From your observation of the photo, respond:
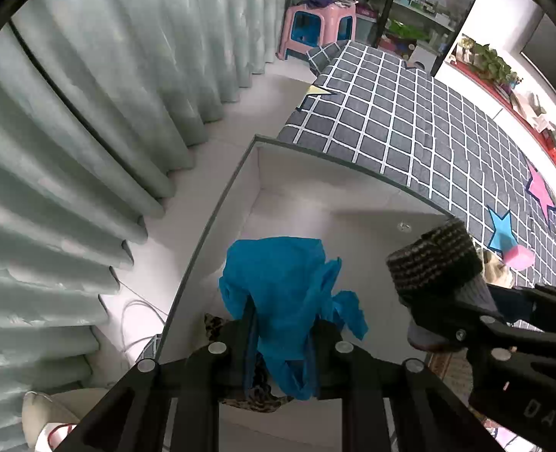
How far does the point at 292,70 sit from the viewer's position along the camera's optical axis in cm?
114.9

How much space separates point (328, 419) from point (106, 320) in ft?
2.997

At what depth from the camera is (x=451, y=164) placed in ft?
1.024

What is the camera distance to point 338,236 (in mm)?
264

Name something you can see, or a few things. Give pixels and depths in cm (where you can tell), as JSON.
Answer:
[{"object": "open white box", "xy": [323, 197], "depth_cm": 25.5}, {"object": "knit", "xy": [434, 262], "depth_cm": 9.9}, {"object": "leopard-print cloth", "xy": [258, 398], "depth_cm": 15.7}, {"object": "crumpled blue cloth", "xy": [285, 285], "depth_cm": 9.8}, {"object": "pink stool", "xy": [315, 28]}]

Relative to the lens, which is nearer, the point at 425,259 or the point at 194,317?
the point at 425,259

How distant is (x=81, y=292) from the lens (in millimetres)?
556

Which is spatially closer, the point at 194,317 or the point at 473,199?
the point at 194,317

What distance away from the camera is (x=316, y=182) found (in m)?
0.234

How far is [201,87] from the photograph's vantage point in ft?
2.524

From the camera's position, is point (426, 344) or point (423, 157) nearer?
point (426, 344)

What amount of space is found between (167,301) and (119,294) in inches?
9.03

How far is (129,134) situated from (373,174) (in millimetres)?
682

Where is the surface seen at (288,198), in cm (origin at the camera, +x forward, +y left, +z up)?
(27.6, -1.2, 3.2)

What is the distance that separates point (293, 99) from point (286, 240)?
1154 mm

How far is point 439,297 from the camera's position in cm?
9.1

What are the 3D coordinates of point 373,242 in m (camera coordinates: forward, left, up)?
(0.262, -0.113, -0.019)

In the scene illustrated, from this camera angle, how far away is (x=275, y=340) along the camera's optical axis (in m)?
0.094
